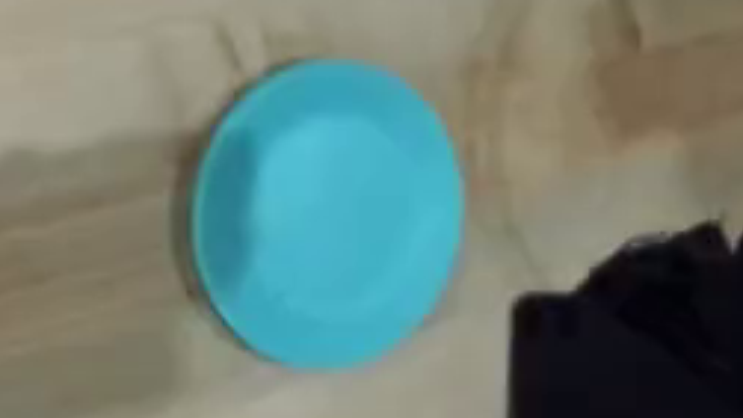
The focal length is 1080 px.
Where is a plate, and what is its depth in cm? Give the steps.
Location: (327, 191)
Edges: (317, 369), (338, 62)
Size in the image = sqrt((338 - 317)^2 + (369 - 62)^2) = 308 px
Physical size ≈ 11.4 cm
Distance = focal length * physical size / size in the image = 1080 * 11.4 / 308 = 40.0 cm
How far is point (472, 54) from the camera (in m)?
0.447
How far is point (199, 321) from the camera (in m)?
0.376
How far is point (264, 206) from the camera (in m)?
0.385
